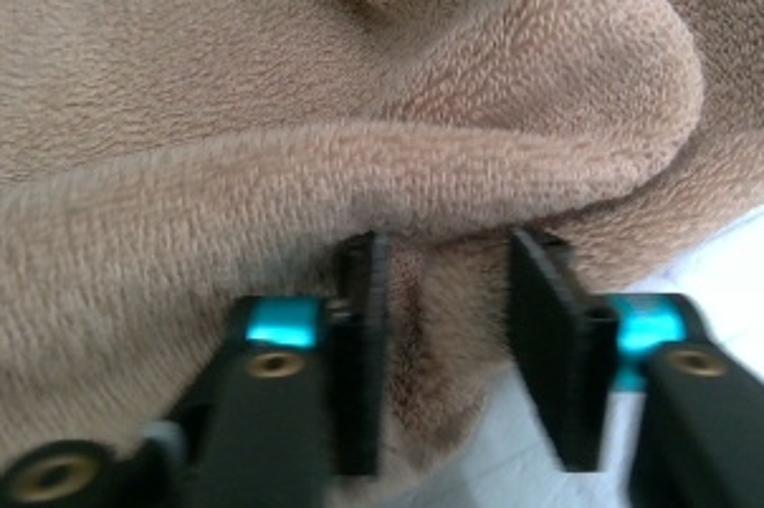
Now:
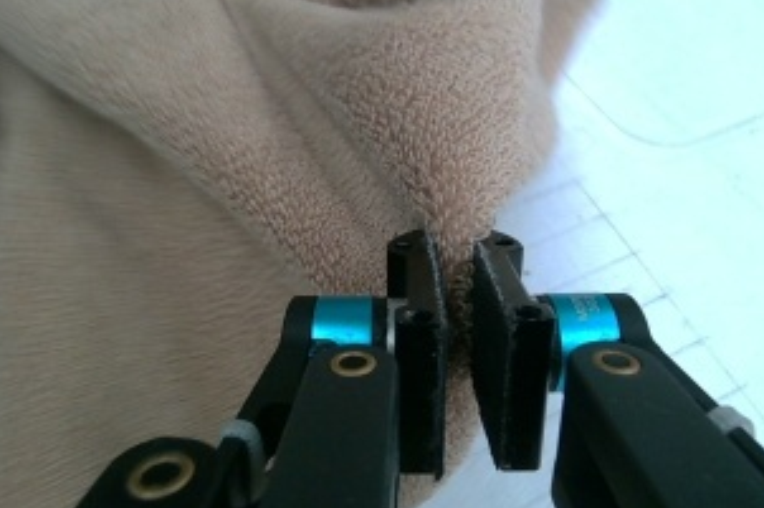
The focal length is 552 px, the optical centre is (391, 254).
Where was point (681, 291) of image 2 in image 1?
out of view
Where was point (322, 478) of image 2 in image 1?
on the gripper
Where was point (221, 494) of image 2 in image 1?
on the gripper
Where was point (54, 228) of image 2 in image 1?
out of view
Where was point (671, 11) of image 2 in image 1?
out of view
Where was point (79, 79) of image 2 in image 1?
out of view
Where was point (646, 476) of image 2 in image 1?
on the gripper
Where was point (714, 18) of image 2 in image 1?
out of view
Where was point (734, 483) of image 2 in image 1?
on the gripper
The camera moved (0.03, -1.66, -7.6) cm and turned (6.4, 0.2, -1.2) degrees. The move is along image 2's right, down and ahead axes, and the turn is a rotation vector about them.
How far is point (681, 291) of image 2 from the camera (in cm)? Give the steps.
Match in image 1: out of view, so can't triangulate
Depth by eye ≈ 20.2 cm
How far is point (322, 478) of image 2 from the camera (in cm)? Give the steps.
Match in image 1: it moves with the camera, so can't triangulate
Depth by eye ≈ 5.2 cm
